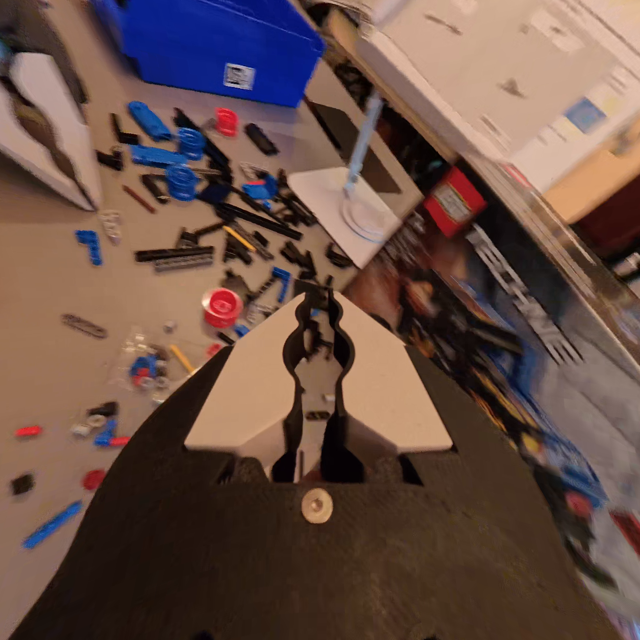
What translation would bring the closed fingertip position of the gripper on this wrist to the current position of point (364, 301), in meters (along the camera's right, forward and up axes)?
(0.042, 0.103, 0.003)

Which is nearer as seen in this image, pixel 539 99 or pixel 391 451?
pixel 391 451

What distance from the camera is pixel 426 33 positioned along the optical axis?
0.264 metres

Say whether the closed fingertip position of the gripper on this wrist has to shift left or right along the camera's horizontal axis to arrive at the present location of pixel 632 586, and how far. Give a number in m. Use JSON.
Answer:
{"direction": "right", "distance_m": 0.159}

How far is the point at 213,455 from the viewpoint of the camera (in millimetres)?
61

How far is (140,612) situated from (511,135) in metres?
0.369

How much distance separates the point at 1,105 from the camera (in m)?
0.184

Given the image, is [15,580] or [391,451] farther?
[15,580]

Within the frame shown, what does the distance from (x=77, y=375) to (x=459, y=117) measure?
38.1 centimetres

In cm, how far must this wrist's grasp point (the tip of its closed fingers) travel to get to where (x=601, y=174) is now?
30.2

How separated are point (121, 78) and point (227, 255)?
29.9 centimetres

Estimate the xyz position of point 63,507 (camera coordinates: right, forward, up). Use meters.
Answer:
(-0.149, 0.156, -0.109)

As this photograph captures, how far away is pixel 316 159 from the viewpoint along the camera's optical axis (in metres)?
0.456

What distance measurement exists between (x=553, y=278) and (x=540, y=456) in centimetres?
10.5

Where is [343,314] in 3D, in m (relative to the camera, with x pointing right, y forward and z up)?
(0.010, 0.112, 0.002)

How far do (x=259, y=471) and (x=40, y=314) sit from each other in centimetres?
23.5

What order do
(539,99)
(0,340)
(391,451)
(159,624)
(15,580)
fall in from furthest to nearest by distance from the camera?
(539,99), (0,340), (15,580), (391,451), (159,624)

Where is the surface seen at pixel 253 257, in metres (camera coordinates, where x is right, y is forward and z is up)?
(-0.075, 0.301, 0.070)

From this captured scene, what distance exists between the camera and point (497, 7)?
256 millimetres

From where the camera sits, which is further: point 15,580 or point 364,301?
point 364,301

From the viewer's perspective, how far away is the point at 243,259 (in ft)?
0.947

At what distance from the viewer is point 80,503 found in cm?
15.9

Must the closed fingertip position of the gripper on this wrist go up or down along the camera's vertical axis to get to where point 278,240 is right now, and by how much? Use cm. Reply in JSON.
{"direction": "up", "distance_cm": 8.3}

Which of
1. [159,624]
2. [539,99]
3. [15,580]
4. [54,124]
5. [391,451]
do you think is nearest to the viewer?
[159,624]

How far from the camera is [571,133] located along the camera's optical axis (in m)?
0.248

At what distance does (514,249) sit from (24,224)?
356 millimetres

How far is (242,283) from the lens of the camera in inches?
10.83
